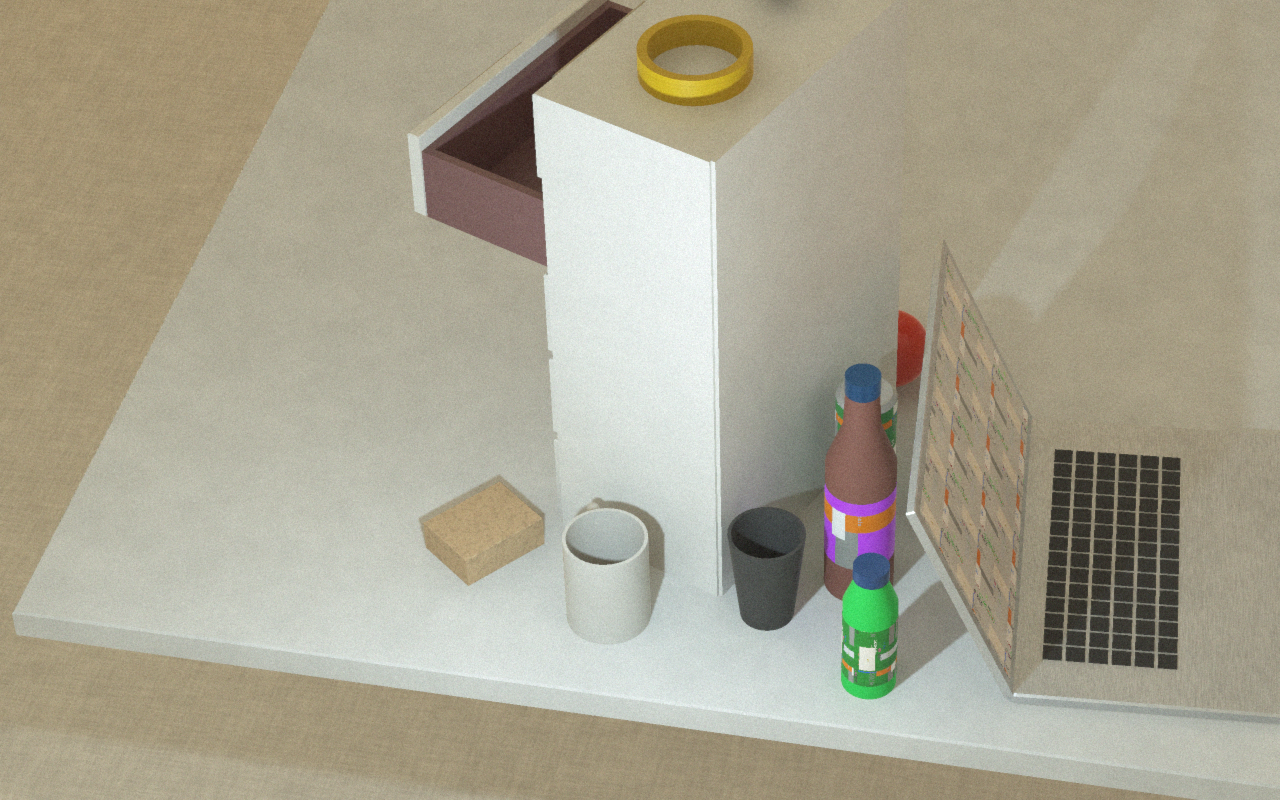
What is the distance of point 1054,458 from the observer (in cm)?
282.2

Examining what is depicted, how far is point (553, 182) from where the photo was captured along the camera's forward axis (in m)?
2.539

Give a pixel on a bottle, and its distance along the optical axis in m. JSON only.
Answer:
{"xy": [869, 629], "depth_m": 2.570}

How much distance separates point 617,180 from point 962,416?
386mm

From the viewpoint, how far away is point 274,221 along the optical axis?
314.0 centimetres

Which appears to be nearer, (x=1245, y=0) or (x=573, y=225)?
(x=573, y=225)

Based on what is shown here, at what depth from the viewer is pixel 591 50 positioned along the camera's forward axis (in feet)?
8.369

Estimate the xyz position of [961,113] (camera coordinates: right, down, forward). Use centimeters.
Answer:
(32.9, -29.3, 324.4)

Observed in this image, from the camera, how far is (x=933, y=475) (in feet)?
8.380

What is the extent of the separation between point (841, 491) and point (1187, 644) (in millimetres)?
317

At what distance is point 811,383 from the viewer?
8.904 ft

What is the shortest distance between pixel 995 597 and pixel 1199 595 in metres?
0.190

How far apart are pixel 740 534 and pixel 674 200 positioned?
1.123ft

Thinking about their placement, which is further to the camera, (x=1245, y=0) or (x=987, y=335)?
(x=1245, y=0)

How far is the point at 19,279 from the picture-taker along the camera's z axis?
4085 millimetres

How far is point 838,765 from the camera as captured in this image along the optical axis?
3.405 m

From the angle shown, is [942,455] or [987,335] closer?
[942,455]

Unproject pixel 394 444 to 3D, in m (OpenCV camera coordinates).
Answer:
(-0.223, 0.040, 2.882)
